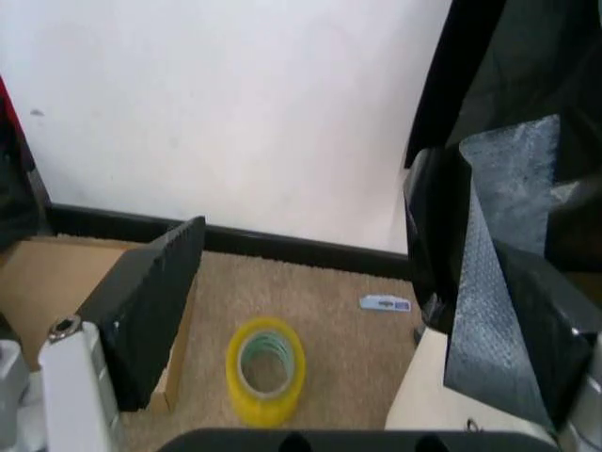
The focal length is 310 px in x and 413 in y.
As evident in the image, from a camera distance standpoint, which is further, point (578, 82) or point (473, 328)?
point (578, 82)

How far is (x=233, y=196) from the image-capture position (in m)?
0.56

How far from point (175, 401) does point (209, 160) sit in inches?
11.40

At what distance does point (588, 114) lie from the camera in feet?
1.35

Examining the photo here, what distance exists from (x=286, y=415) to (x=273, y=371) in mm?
62

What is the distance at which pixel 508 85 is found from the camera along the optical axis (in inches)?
14.93

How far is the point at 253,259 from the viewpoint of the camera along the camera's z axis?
627mm

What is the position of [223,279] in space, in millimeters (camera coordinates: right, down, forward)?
(-148, 73, 590)

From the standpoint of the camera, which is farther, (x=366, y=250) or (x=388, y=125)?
(x=366, y=250)

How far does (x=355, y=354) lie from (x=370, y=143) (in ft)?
0.91

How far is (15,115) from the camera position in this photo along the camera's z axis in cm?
48.9

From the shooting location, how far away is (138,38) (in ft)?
1.37

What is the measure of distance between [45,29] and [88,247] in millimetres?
246

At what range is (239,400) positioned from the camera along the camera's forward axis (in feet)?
1.44

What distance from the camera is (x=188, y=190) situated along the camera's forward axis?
1.818ft

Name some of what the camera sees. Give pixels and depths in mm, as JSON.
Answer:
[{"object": "yellow tape roll", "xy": [265, 367], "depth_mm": 505}, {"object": "bag", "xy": [513, 84], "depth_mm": 380}]

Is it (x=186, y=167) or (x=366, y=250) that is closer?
(x=186, y=167)

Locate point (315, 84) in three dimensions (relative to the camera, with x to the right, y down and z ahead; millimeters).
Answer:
(23, -159, 451)
